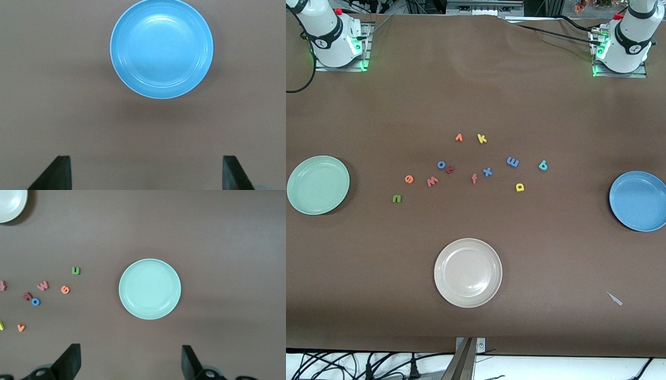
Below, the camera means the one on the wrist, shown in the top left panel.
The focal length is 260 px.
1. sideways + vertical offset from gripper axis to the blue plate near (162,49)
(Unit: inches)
0.2 inches to the right and 2.4 inches up
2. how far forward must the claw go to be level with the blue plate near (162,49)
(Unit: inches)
14.1 inches
